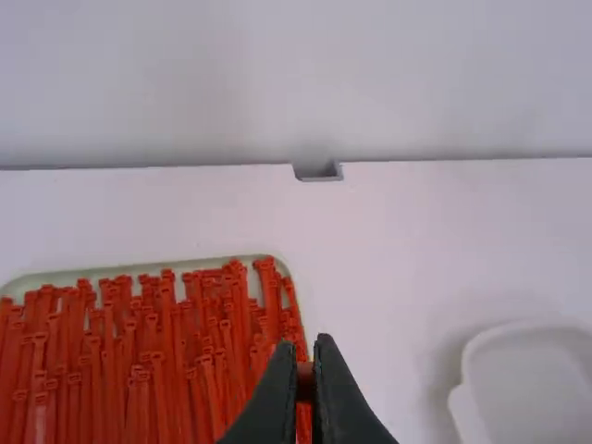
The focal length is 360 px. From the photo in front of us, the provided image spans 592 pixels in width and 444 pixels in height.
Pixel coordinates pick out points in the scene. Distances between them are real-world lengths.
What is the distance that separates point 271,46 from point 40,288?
0.310 m

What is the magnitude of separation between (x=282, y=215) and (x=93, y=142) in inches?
8.90

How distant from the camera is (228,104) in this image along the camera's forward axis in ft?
1.320

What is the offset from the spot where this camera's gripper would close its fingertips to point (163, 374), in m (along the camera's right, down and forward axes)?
(-0.115, 0.086, 0.196)

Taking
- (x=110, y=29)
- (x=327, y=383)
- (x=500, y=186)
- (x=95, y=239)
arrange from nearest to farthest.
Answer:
(x=327, y=383)
(x=110, y=29)
(x=95, y=239)
(x=500, y=186)

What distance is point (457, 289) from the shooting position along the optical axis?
41.9 centimetres

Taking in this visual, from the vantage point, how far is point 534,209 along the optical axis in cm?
52.8

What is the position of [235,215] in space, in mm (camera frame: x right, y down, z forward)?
(-78, -12, 410)

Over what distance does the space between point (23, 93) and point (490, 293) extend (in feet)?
1.760

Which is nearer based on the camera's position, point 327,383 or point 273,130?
point 327,383

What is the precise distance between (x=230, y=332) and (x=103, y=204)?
7.79 inches

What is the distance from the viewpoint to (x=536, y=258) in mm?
474

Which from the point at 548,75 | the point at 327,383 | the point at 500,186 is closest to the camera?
the point at 327,383

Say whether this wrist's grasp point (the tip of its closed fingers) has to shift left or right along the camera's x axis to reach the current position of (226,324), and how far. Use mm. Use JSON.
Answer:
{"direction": "left", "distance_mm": 70}

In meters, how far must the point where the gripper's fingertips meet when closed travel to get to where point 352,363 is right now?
0.273

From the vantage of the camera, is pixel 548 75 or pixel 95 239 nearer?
pixel 95 239

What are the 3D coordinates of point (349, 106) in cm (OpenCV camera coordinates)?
(5.6, -14.6, 44.5)

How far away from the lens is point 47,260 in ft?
1.099

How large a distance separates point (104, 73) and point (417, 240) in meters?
0.384

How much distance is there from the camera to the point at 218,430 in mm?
278

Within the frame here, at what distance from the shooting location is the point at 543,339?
0.392 metres

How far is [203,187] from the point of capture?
1.385 feet

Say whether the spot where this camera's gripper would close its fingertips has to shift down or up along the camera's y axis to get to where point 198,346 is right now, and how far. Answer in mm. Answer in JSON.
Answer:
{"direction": "down", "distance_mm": 70}

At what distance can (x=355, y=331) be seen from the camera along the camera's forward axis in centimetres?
36.4

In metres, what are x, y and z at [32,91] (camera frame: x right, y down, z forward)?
(-0.257, -0.127, 0.339)

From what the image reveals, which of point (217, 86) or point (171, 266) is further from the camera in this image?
point (217, 86)

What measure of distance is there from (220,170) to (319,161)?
0.143 meters
